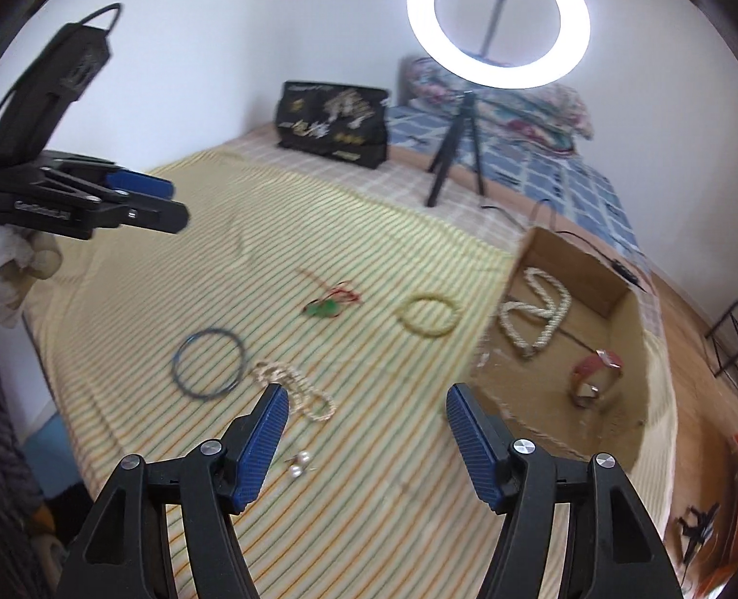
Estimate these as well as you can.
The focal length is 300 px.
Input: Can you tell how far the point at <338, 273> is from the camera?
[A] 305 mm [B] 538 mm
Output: A
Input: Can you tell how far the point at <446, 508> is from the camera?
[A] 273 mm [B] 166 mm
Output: B
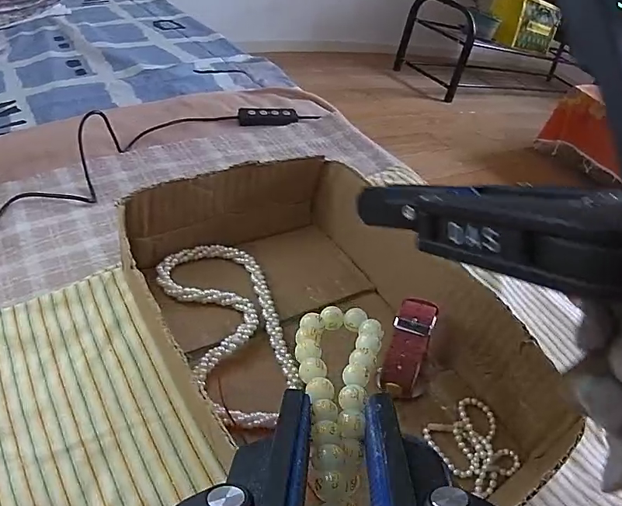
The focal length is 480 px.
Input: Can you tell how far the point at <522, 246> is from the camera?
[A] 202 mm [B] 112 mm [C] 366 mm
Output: B
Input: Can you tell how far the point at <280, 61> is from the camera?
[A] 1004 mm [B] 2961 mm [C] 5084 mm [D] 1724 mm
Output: D
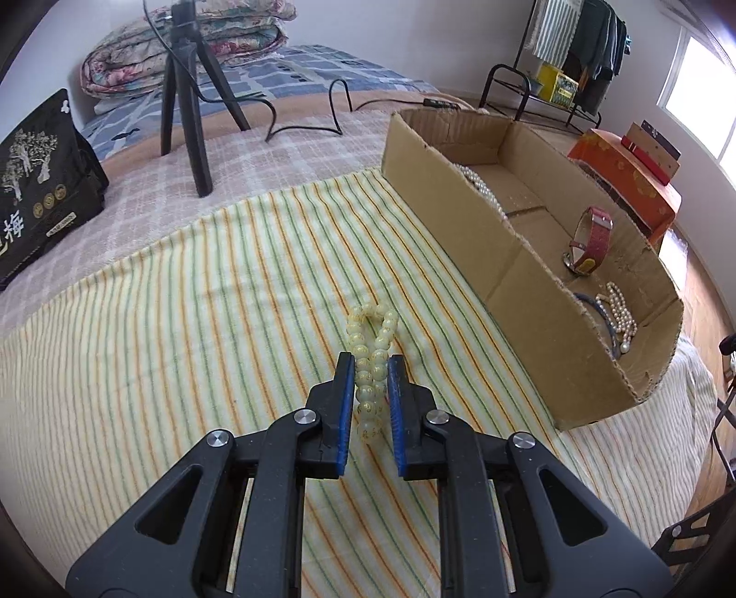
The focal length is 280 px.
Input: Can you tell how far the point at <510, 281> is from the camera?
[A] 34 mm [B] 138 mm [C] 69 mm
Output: B
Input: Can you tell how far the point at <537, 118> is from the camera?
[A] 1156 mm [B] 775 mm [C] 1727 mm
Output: C
